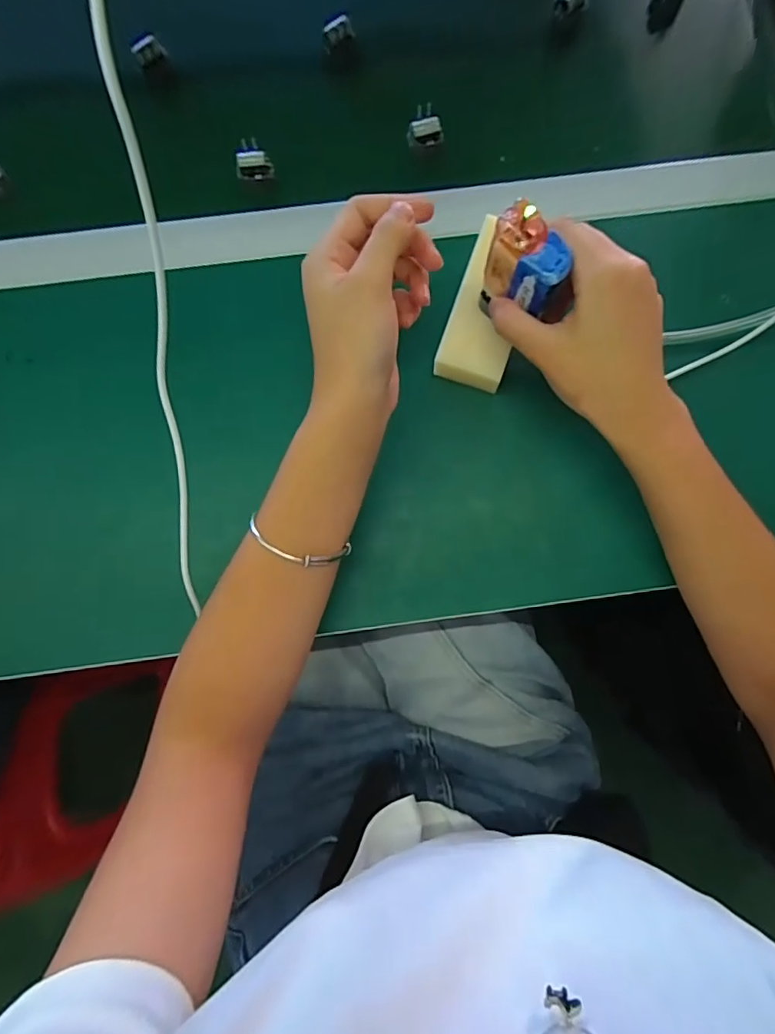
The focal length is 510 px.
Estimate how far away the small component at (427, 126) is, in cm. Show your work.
Endpoints: (426, 102), (426, 148)
Actual size ~ 3.8 cm
Apparent size = 148 - 102 = 46 px
Distance = focal length * actual size / apparent size = 510 * 3.8 / 46 = 42.1 cm
